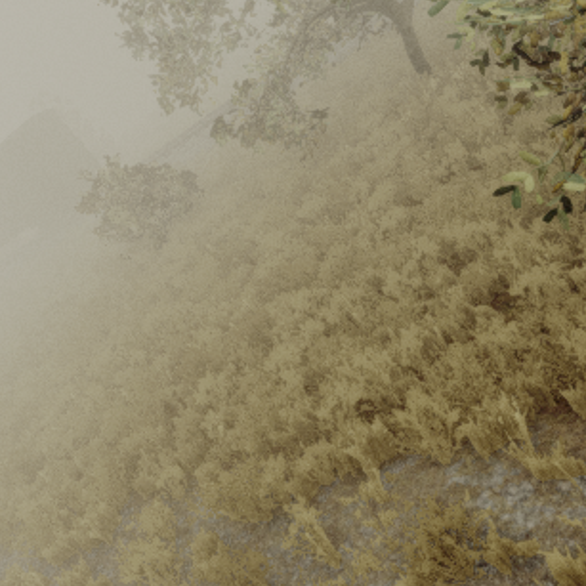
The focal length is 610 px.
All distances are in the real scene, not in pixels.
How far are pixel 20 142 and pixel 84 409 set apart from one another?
2012 cm

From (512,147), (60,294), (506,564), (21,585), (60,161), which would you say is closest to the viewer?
(506,564)

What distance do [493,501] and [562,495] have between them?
49 centimetres

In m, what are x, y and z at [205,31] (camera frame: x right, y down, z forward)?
(-2.01, -5.86, 13.24)

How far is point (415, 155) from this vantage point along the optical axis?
1051cm

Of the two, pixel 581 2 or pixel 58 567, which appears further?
pixel 58 567

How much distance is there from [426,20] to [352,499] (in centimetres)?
1536

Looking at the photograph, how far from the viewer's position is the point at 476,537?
480 centimetres

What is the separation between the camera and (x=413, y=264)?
783 cm

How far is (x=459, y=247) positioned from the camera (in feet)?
24.1

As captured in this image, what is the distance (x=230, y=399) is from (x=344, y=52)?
604 inches

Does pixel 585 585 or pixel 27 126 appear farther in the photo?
pixel 27 126

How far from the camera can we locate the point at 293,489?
235 inches

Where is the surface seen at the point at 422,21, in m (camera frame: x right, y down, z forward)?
(3.36, -7.27, 16.54)

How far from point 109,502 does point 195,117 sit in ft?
88.0

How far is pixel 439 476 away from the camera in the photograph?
543 cm

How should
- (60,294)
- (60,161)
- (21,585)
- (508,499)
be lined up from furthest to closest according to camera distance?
1. (60,161)
2. (60,294)
3. (21,585)
4. (508,499)

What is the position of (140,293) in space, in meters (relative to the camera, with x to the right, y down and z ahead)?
(-3.45, -0.02, 13.28)

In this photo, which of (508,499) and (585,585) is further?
(508,499)

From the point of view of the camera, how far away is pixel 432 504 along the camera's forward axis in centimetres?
457

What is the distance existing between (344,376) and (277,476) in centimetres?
135

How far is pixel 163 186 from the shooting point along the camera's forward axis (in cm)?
1598
